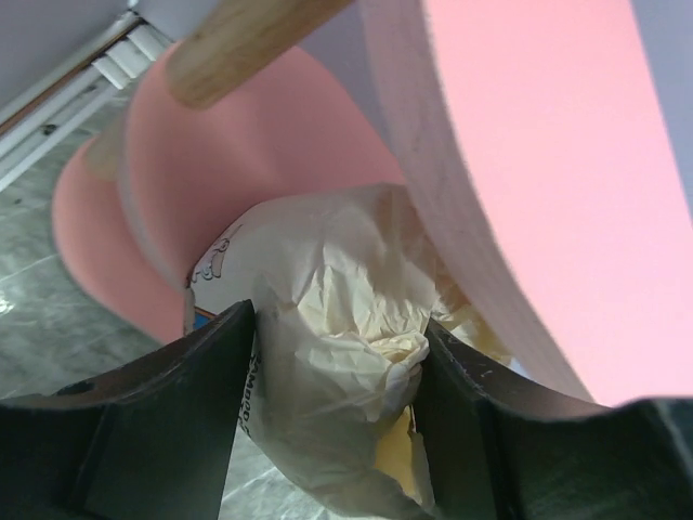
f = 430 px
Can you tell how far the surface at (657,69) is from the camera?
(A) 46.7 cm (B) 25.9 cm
B
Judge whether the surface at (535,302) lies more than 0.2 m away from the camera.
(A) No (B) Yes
A
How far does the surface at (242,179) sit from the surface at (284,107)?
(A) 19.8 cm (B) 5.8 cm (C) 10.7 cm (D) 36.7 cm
B
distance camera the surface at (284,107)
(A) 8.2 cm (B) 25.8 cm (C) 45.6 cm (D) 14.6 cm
B
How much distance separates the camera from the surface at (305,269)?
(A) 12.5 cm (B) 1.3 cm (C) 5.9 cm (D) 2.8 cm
A
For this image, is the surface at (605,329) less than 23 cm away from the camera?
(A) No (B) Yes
B
